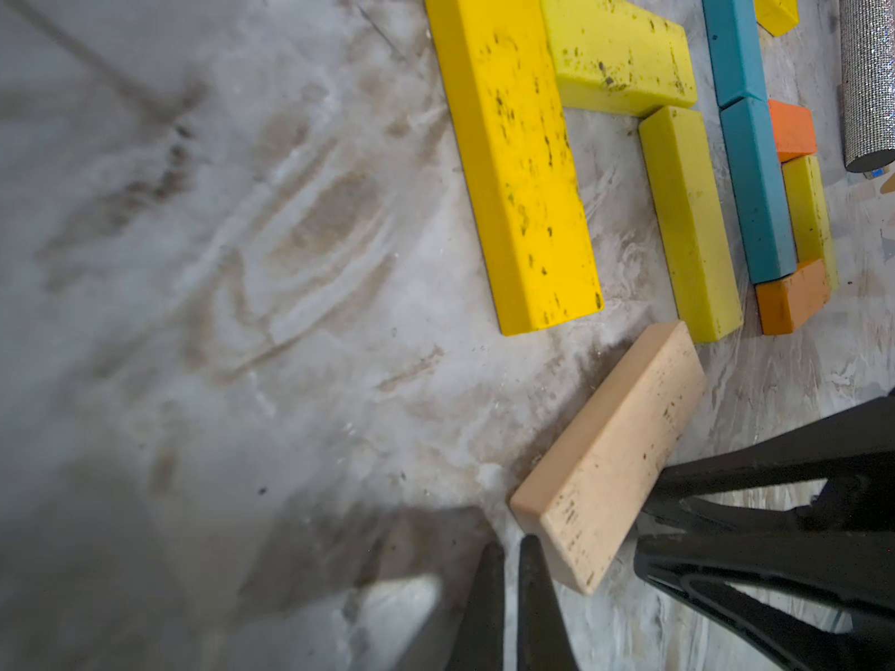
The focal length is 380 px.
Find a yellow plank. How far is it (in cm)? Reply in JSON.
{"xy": [491, 43], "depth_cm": 9.1}
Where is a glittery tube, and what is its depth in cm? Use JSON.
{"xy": [868, 31], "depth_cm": 36.5}
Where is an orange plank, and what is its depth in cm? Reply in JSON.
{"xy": [793, 297], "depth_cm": 21.3}
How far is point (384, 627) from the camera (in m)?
0.080
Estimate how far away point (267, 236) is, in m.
0.073
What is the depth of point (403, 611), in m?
0.083
